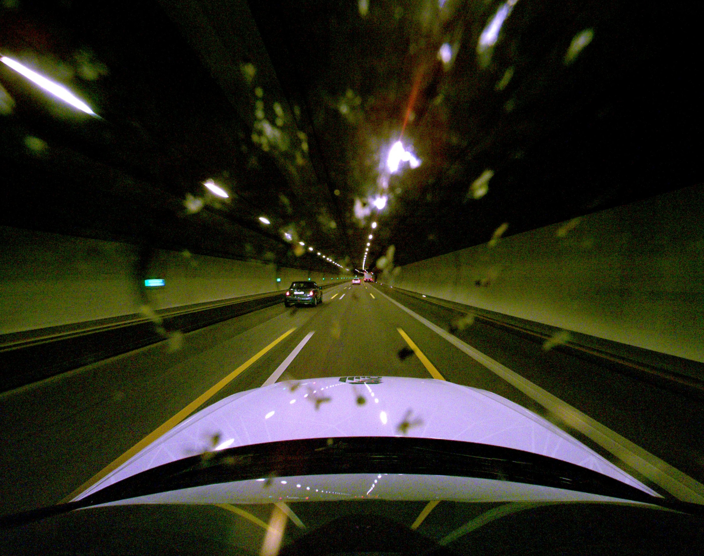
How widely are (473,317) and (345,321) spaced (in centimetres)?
459

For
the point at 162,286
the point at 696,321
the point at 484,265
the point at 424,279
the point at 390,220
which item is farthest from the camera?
the point at 424,279

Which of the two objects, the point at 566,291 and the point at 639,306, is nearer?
the point at 639,306

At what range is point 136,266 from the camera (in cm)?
1176

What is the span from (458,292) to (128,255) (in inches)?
635

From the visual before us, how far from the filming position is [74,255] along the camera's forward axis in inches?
360

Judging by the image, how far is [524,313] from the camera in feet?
29.2

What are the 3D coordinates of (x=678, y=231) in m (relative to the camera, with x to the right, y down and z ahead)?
(5.91, -0.81, 4.85)

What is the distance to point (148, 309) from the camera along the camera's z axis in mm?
12130

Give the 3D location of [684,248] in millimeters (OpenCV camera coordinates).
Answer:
(5919, -498, 4768)

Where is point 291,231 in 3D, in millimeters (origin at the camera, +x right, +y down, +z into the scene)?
(-4960, -3327, 19846)

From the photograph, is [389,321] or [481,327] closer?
[481,327]

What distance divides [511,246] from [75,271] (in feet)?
51.8

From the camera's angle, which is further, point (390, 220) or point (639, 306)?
point (390, 220)

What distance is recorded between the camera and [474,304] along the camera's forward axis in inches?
500

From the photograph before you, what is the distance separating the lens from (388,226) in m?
18.7

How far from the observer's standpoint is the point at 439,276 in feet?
62.9

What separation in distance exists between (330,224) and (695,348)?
54.9 ft

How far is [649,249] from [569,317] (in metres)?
2.40

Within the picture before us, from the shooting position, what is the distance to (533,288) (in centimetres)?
877

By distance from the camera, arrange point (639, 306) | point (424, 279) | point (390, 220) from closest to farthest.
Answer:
point (639, 306), point (390, 220), point (424, 279)

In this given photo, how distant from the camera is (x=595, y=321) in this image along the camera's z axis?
20.6 ft

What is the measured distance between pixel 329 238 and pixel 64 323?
61.0ft
